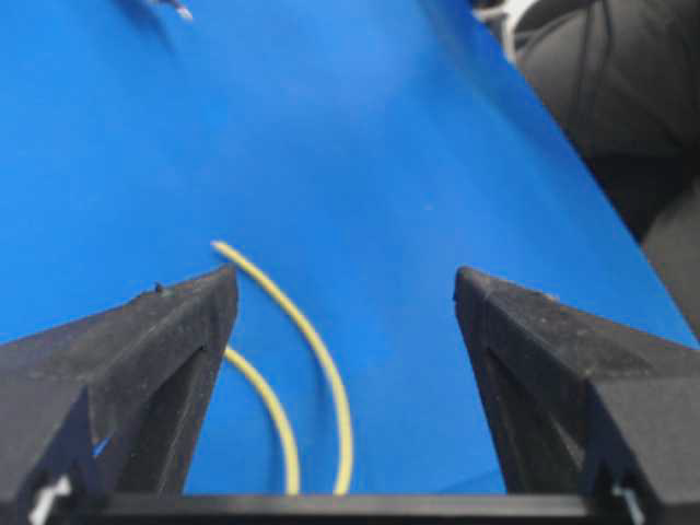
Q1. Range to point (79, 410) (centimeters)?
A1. It's about 8.9 cm away.

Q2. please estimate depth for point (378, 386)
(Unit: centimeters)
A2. I'd estimate 24.1 cm.

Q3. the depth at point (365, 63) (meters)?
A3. I'd estimate 0.321 m.

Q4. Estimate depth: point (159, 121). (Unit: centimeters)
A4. 28.2 cm from the camera.

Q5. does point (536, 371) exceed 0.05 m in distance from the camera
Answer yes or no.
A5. Yes

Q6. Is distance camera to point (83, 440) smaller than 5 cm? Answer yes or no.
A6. No

